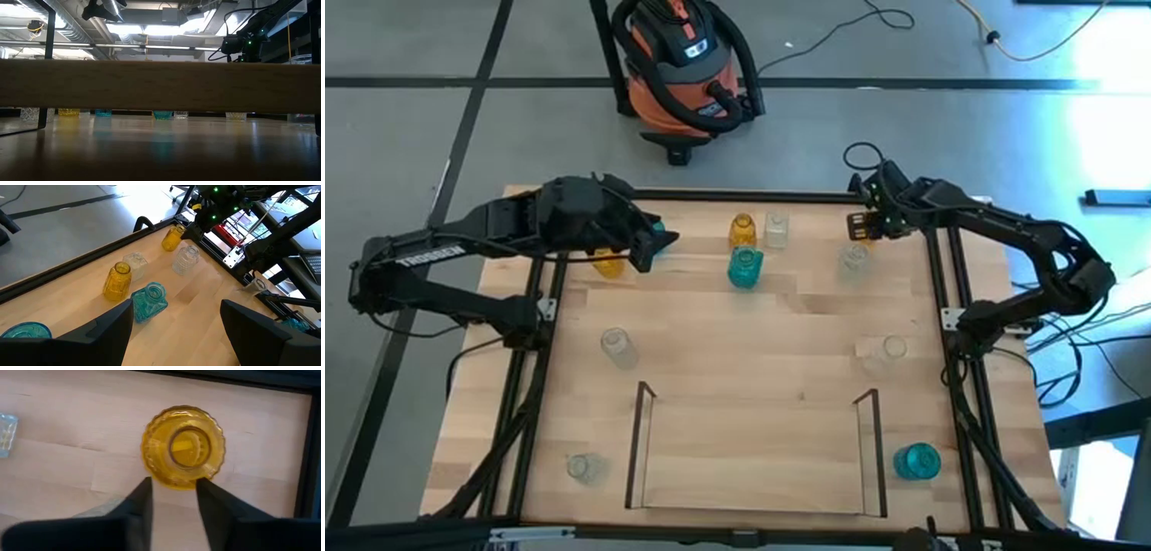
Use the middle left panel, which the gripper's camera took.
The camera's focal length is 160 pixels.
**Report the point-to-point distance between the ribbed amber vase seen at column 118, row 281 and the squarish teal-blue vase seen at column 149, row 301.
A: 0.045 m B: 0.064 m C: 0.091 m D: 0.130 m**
C: 0.091 m

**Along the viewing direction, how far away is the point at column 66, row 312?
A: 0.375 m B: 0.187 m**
A: 0.375 m

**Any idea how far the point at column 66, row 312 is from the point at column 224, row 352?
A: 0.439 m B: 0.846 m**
A: 0.439 m

